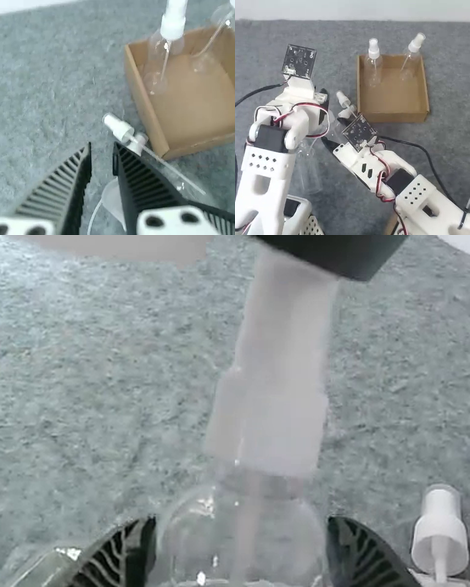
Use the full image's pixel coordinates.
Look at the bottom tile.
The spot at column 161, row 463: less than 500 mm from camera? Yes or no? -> Yes.
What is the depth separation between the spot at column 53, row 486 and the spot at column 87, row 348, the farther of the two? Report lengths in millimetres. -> 66 mm.
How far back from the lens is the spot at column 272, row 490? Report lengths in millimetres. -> 116 mm.
